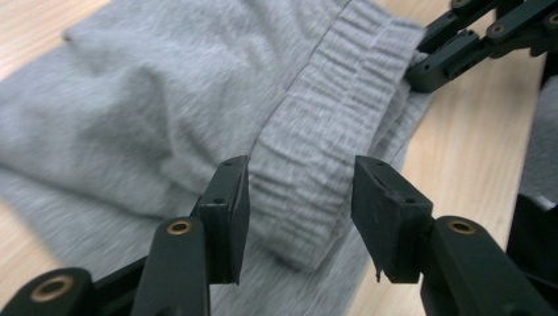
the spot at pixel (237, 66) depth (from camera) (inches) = 4.7
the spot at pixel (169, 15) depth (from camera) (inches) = 6.0
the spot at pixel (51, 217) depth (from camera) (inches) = 5.1
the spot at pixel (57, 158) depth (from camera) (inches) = 5.1
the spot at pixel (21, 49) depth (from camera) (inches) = 7.4
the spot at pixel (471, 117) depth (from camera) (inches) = 7.8
